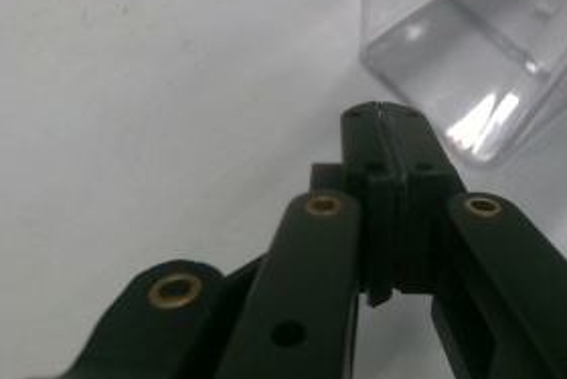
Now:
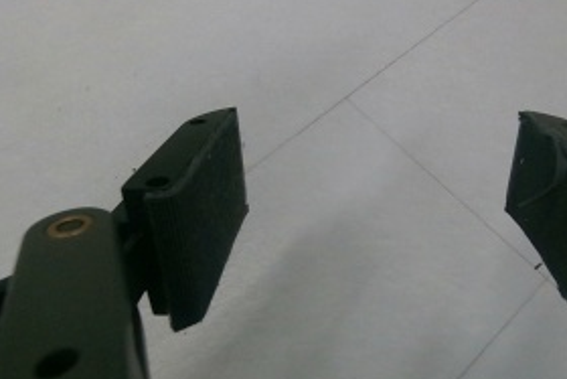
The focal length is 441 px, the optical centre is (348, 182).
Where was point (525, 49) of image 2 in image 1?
out of view
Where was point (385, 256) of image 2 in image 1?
out of view
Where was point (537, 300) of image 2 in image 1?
out of view
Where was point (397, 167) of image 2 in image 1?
out of view
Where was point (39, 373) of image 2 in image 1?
on the gripper
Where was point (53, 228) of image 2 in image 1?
on the gripper
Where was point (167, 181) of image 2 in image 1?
on the gripper
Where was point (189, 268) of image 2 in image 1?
on the gripper
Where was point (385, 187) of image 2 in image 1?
out of view
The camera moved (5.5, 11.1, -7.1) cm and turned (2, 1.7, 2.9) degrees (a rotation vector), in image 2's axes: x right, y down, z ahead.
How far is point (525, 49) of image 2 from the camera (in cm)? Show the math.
In image 1: out of view, so can't triangulate
Depth ≈ 17.7 cm
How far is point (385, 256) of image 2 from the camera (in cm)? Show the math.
In image 1: out of view, so can't triangulate
Depth ≈ 14.0 cm
